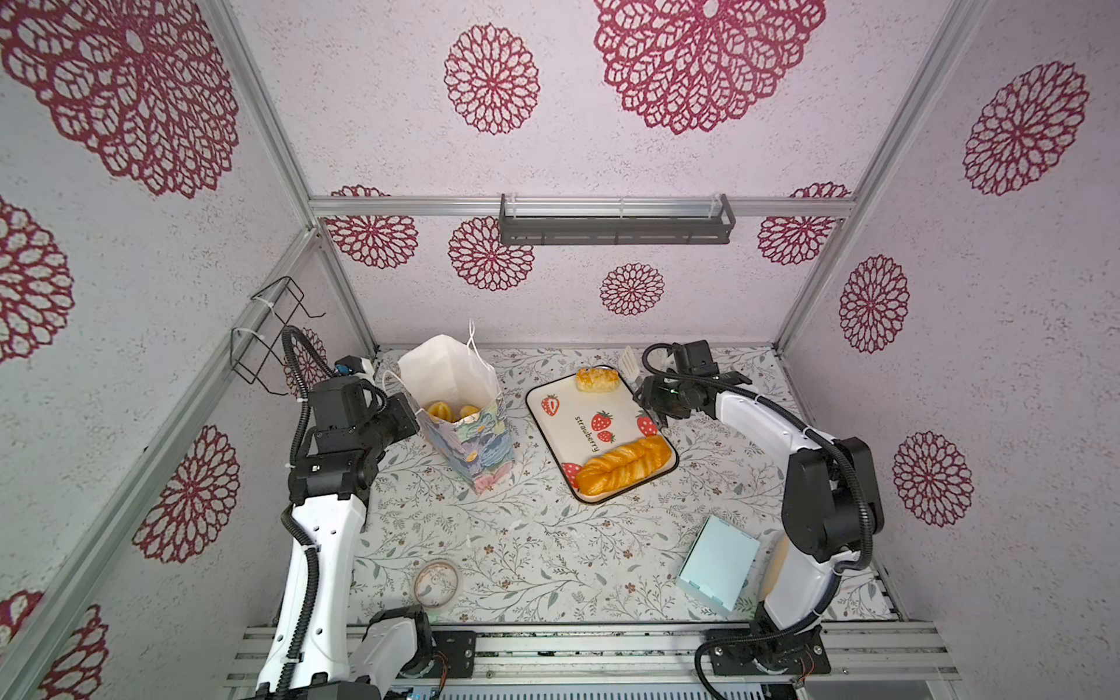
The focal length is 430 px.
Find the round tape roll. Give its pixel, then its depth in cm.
(436, 583), 83.8 cm
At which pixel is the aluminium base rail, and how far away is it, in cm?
(920, 657), 76.7 cm
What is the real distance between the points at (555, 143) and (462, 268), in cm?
37.2
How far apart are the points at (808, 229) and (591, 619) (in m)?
0.979
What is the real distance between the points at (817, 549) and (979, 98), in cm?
77.5
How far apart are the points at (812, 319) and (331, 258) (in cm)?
123.2
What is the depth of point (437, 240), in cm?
103.1
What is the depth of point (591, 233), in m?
0.901
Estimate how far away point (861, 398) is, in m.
0.973
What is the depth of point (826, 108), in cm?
81.9
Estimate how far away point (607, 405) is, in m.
1.090
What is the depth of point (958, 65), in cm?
73.1
